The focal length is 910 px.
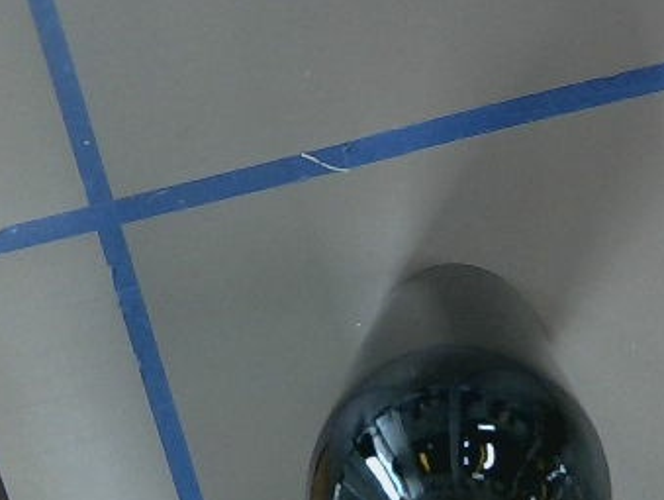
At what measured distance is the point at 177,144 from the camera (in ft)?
1.190

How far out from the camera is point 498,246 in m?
0.350

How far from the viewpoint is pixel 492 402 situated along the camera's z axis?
0.196 m

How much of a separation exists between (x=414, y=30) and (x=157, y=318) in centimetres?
15.2

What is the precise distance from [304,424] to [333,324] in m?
0.044

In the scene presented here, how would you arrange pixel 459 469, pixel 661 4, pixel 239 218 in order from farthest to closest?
pixel 239 218
pixel 661 4
pixel 459 469

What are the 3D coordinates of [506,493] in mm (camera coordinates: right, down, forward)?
(36, 50, 184)

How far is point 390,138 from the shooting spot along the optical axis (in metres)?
0.350

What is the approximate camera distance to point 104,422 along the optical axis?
384 millimetres

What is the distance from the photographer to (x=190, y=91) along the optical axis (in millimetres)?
359

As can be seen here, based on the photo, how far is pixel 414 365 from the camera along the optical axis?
0.687ft

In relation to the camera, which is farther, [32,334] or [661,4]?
[32,334]

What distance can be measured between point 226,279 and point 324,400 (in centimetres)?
6.3

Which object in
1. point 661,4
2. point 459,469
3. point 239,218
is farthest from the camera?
point 239,218

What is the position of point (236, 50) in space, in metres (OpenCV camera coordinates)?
(-0.036, -0.075, 0.354)

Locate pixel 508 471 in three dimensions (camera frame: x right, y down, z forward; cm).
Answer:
(3.7, 4.7, 18.7)

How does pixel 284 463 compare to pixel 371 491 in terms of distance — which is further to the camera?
pixel 284 463

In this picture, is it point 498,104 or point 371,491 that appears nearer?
point 371,491

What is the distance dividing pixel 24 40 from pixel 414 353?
0.742 feet

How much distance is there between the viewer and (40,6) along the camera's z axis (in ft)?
1.188

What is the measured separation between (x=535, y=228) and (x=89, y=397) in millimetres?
194

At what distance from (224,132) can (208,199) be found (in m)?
0.027

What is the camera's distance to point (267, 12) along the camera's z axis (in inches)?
13.78
